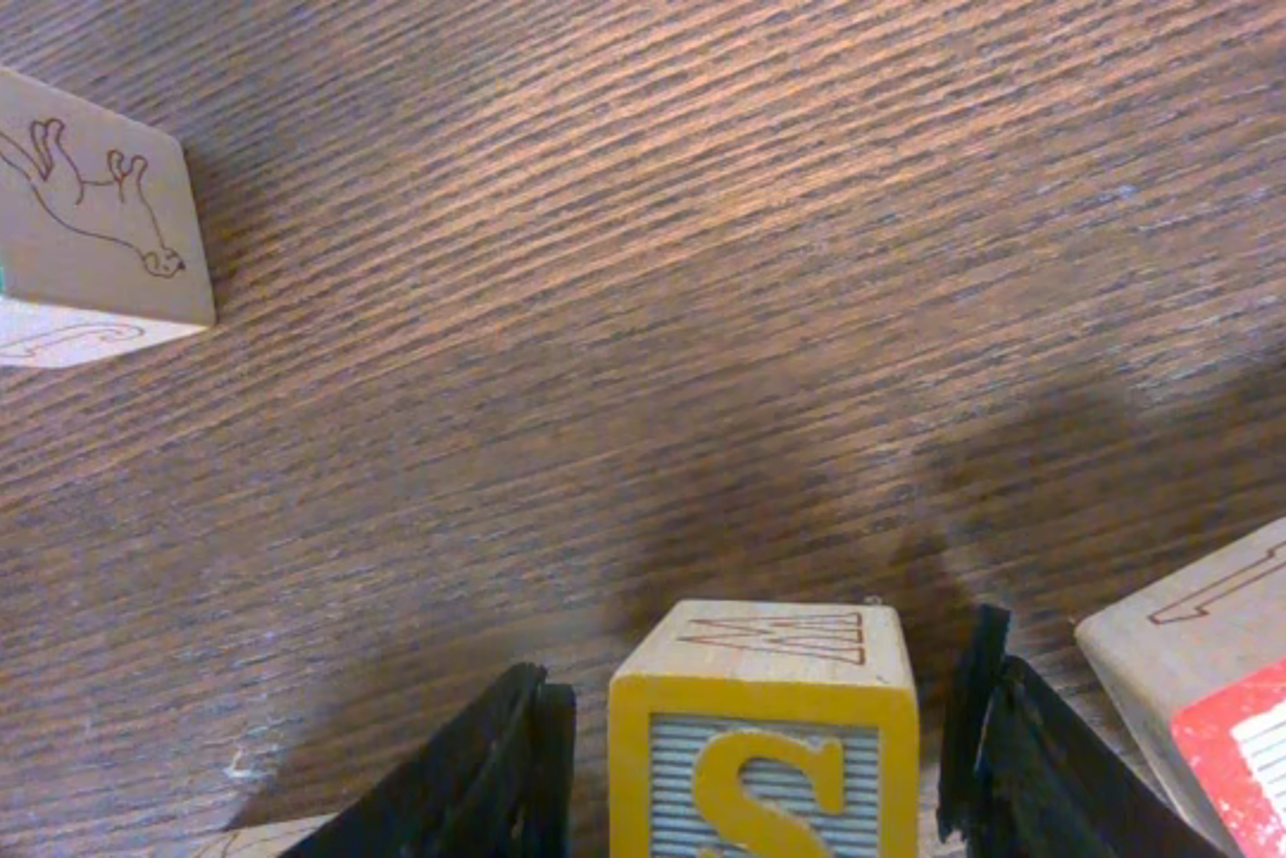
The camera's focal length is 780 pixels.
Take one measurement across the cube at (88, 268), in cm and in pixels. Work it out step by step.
Physical span ~ 3.8 cm
Opposite edges: (88, 103), (88, 361)
Span in pixels = 361 - 103 = 258 px
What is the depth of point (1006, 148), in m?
0.10
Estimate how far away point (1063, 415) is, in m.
0.10
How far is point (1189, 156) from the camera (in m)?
0.10
